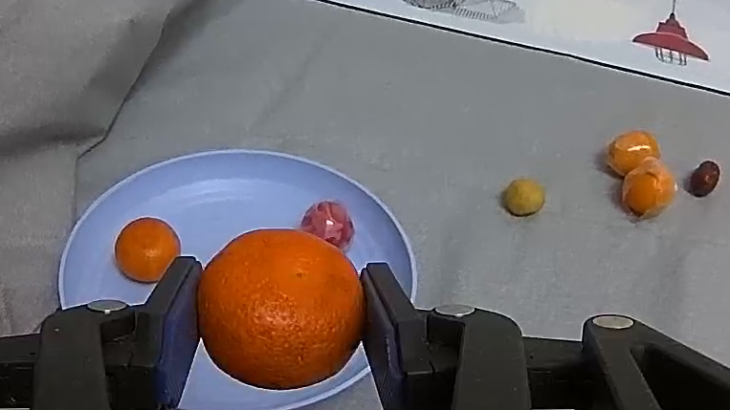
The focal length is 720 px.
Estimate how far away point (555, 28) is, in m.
0.655
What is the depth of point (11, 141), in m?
0.416
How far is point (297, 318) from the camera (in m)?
0.121
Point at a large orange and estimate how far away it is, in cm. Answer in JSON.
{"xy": [282, 307], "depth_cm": 12.1}
